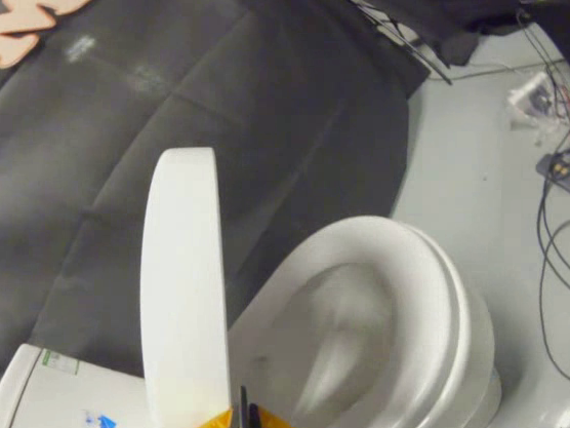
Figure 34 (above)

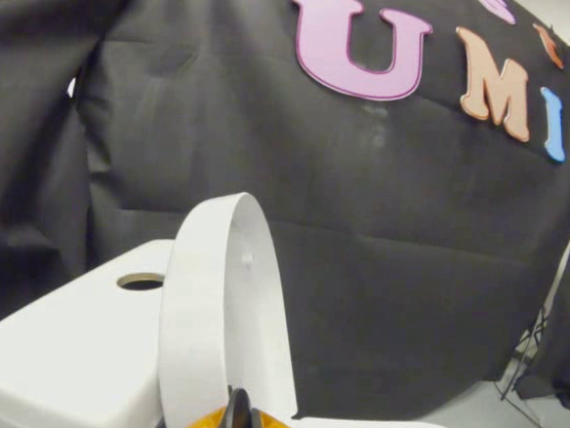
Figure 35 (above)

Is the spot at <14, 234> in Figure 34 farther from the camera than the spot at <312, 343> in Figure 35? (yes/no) No.
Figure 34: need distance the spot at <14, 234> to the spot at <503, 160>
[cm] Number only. 110.8
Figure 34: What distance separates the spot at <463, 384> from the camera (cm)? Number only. 18.5
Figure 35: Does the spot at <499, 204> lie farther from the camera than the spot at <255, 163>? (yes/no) Yes.
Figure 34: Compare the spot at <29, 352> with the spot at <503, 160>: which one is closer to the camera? spot at <29, 352>
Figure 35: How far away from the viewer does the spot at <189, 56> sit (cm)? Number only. 54.7
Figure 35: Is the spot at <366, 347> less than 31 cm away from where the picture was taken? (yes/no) No.
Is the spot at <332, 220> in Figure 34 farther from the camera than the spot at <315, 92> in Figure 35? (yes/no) Yes.
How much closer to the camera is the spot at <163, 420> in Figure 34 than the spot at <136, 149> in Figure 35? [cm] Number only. 42.7
